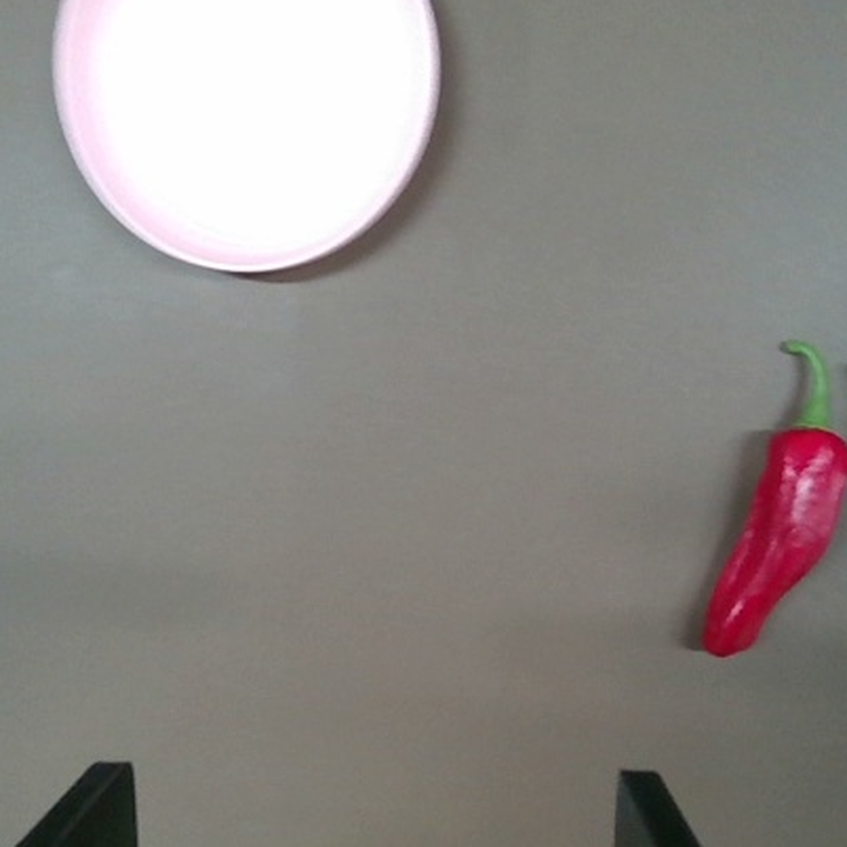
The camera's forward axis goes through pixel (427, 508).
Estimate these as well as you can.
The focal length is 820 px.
where's the red chili pepper relative to the fingertips? xyz in inches, axes x right, y up, z forward
=> (7.7, 2.0, 10.3)
